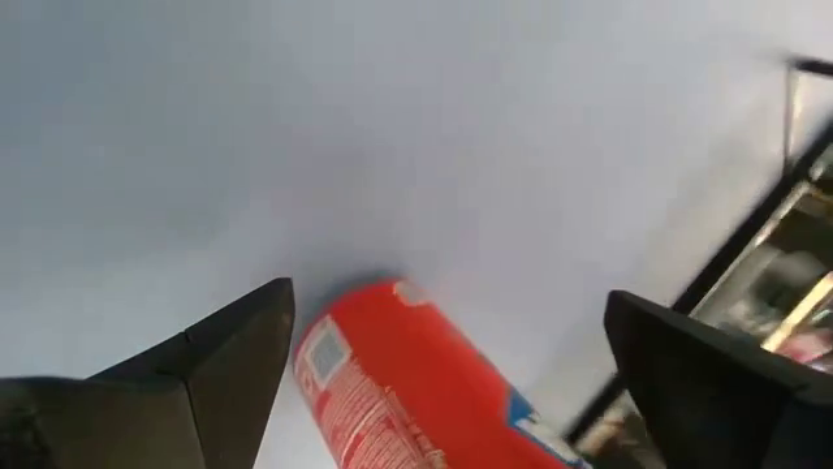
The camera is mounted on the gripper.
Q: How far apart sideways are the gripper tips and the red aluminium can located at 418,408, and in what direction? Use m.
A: left 0.011
